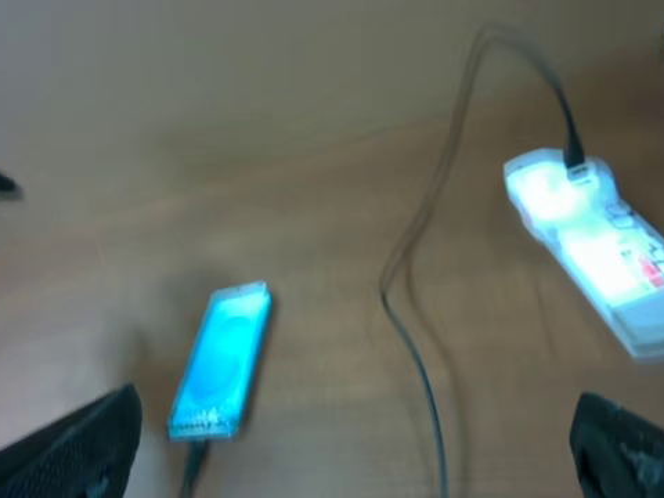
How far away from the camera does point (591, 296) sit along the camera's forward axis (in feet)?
1.069

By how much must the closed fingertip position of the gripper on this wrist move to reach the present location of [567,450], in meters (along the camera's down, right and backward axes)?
(0.089, 0.140, -0.171)

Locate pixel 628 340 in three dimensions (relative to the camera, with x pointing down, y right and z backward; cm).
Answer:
(6.2, 20.0, -28.9)

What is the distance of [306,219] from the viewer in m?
0.536

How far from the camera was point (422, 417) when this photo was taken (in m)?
0.314

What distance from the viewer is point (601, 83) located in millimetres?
527

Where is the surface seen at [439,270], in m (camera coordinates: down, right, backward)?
(0.020, 0.099, -0.405)

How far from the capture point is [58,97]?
0.614 metres

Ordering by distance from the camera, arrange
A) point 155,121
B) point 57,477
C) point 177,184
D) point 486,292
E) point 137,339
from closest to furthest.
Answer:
point 57,477 → point 486,292 → point 137,339 → point 155,121 → point 177,184

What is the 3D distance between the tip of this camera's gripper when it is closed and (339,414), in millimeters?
261

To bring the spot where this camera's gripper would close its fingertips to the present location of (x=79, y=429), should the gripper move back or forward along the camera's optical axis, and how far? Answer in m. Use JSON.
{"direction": "back", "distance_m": 0.018}

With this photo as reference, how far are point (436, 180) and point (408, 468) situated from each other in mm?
312

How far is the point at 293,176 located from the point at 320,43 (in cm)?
17.2

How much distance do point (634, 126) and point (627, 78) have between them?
0.106 meters

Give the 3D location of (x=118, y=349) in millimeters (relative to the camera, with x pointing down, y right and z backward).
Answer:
(106, -225, -486)

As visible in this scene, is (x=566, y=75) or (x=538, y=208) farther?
(x=566, y=75)

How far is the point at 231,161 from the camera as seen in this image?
670 mm

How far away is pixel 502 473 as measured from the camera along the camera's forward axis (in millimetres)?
271

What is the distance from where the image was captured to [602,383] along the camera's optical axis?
11.23 inches

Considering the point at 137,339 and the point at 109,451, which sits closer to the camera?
the point at 109,451

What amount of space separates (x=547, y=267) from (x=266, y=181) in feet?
1.308

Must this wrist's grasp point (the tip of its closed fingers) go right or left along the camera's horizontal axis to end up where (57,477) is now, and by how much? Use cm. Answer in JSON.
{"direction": "left", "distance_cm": 4.8}

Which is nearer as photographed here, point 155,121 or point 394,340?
point 394,340

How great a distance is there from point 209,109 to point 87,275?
0.909 ft

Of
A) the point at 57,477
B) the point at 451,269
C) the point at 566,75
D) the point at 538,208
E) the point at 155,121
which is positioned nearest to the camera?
the point at 57,477

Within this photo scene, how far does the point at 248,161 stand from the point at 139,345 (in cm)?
30.8

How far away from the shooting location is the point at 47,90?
0.608 meters
